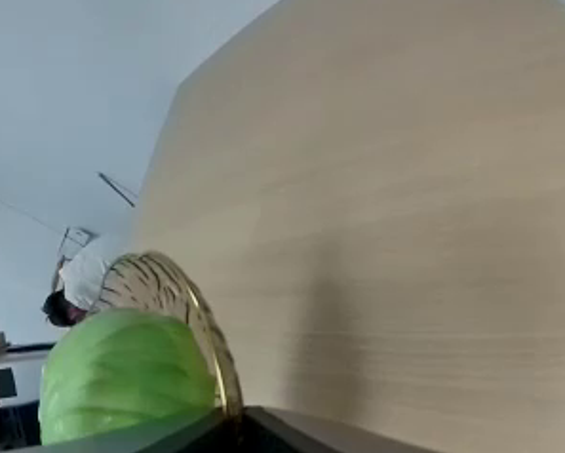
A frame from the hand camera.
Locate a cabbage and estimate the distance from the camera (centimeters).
(120, 372), 9.5 cm
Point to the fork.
fork not visible
